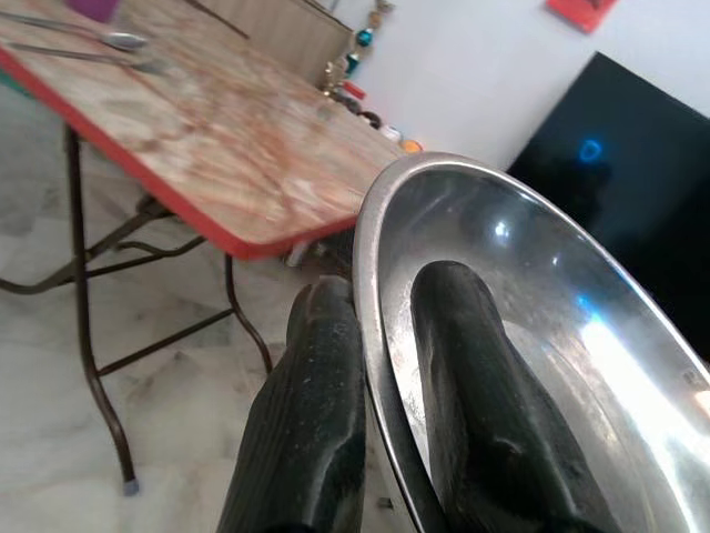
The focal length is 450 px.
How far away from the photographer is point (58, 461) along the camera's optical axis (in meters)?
0.829

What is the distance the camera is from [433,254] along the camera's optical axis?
16.6 cm

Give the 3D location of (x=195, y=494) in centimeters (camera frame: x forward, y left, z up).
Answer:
(89.7, 32.8, -46.2)

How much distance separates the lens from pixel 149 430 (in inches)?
37.58

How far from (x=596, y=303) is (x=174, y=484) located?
93.5cm

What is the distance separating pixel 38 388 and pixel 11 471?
167 mm

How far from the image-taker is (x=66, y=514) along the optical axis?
0.780 meters

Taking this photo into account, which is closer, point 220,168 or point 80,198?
point 220,168

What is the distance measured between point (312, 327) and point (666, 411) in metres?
0.188

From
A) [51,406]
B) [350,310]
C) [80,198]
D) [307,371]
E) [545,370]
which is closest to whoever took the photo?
[307,371]

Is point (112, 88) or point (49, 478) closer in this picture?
point (112, 88)

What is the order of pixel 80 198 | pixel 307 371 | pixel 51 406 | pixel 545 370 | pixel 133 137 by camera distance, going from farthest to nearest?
pixel 51 406 → pixel 80 198 → pixel 133 137 → pixel 545 370 → pixel 307 371

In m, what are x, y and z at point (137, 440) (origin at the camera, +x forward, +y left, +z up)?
(0.925, 0.460, -0.364)

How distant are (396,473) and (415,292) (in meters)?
0.040

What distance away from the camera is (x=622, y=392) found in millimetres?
195

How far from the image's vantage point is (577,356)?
0.646 ft

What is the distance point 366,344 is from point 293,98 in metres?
0.929

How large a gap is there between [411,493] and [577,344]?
6.30 inches

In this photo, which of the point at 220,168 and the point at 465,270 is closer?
the point at 465,270

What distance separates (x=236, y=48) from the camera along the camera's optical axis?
1.070 m

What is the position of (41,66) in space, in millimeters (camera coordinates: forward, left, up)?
(427, 303, 190)

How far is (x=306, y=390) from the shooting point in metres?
0.062

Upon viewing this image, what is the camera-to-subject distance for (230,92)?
712 millimetres
